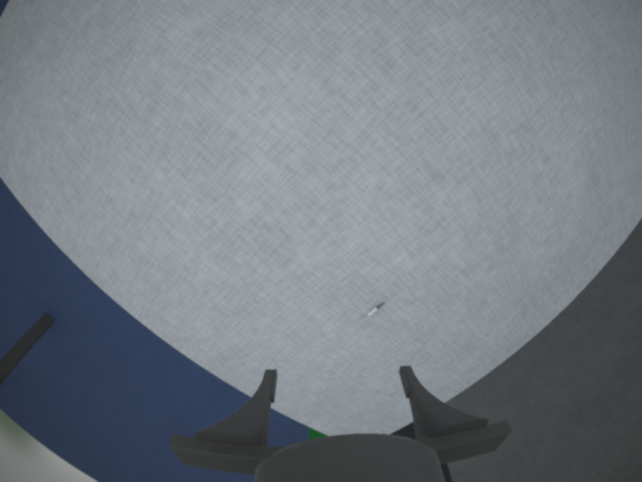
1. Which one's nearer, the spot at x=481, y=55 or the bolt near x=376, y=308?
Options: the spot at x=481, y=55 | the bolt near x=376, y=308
the spot at x=481, y=55
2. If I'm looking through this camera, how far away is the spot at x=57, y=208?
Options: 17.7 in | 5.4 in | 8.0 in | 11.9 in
8.0 in
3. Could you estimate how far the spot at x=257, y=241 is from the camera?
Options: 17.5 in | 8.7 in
8.7 in
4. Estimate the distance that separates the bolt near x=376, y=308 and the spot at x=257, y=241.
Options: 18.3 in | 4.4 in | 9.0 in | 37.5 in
4.4 in
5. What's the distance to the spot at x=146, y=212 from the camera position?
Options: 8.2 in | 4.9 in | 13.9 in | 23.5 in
8.2 in
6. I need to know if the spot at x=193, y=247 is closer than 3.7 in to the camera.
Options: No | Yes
No
